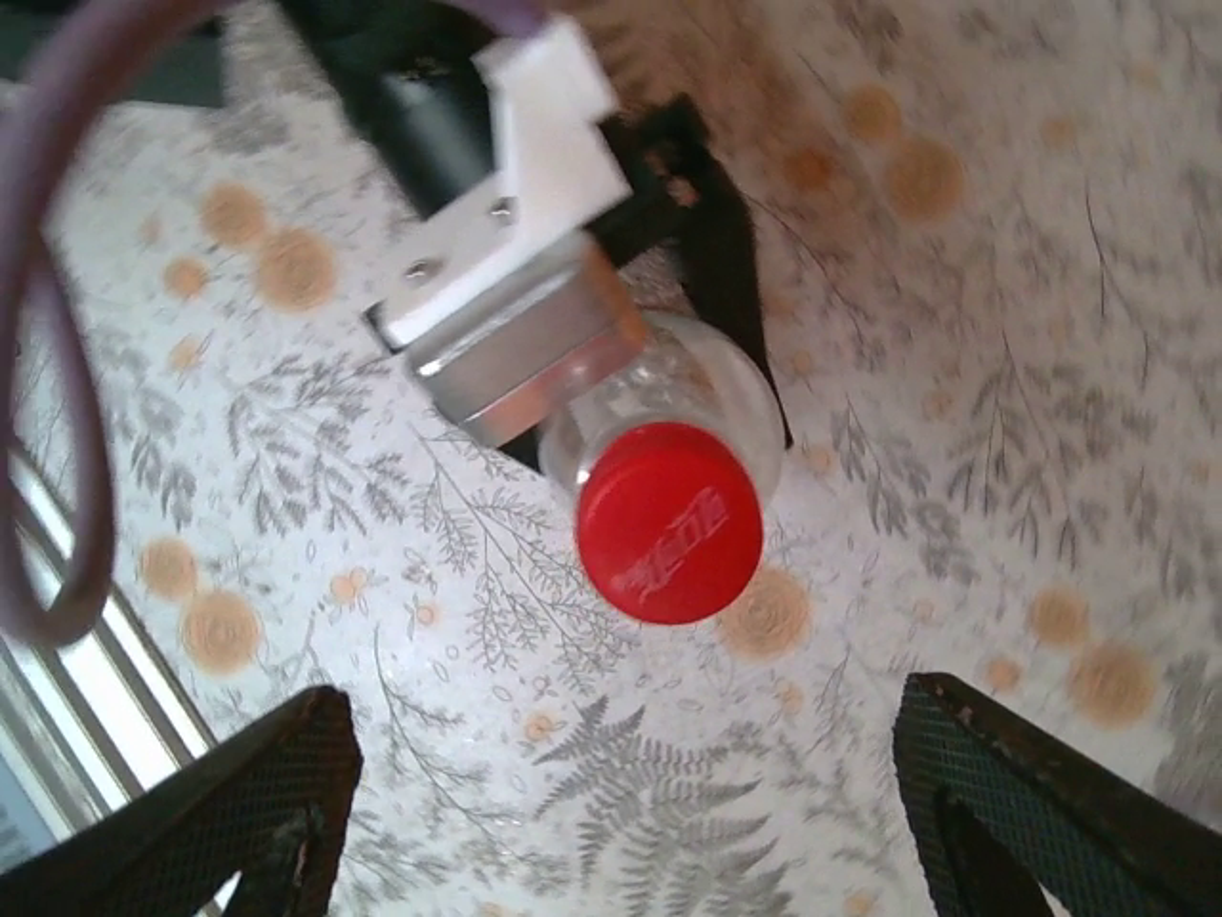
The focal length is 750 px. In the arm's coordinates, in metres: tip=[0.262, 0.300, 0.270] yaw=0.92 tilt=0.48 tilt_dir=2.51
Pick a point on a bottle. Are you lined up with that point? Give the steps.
Bottle: at (663, 457)
Where the gripper would land: (629, 537)
Offset right in the picture ~ 0.006 m
Offset up in the picture ~ 0.033 m
Picture right, in the arm's axes = (cos(yaw), sin(yaw)) = (cos(0.92), sin(0.92)) = (0.606, 0.796)
Picture up, in the arm's axes = (-sin(yaw), cos(yaw)) = (-0.796, 0.606)
Move = offset right * picture right + offset up * picture up = 0.006 * (0.606, 0.796) + 0.033 * (-0.796, 0.606) = (-0.023, 0.025) m
Goal = tip + move = (0.262, 0.300) + (-0.023, 0.025) = (0.239, 0.325) m
Distance to move = sqrt((-0.023)**2 + 0.025**2) = 0.034 m
Lined up (within 0.02 m)? 0.034 >= 0.02, so no
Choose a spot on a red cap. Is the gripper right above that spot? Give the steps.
Red cap: at (669, 505)
Where the gripper would land: (629, 537)
Offset right in the picture ~ 0.007 m
Offset up in the picture ~ 0.025 m
Picture right, in the arm's axes = (cos(yaw), sin(yaw)) = (cos(0.92), sin(0.92)) = (0.606, 0.796)
Picture up, in the arm's axes = (-sin(yaw), cos(yaw)) = (-0.796, 0.606)
Move = offset right * picture right + offset up * picture up = 0.007 * (0.606, 0.796) + 0.025 * (-0.796, 0.606) = (-0.016, 0.021) m
Goal = tip + move = (0.262, 0.300) + (-0.016, 0.021) = (0.246, 0.321) m
Distance to move = sqrt((-0.016)**2 + 0.021**2) = 0.026 m
Lined up (within 0.02 m)? 0.026 >= 0.02, so no
